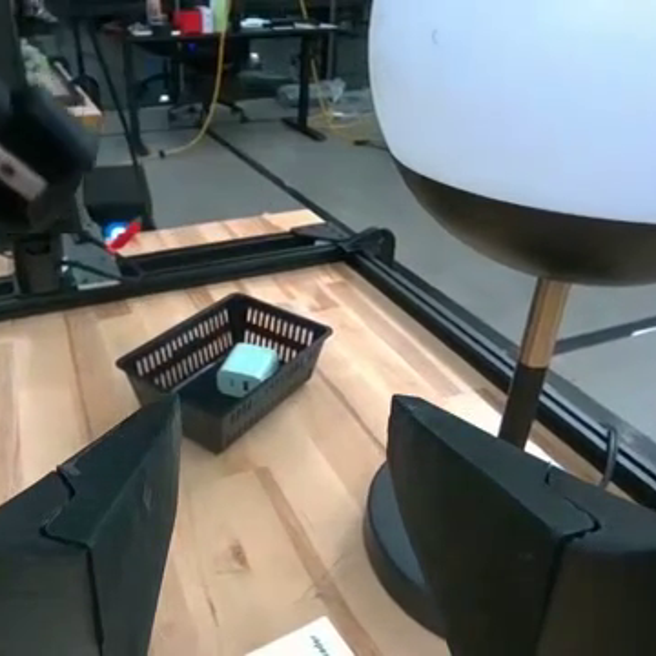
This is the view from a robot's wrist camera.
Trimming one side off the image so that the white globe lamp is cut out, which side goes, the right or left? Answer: right
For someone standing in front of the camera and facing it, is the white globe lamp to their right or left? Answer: left
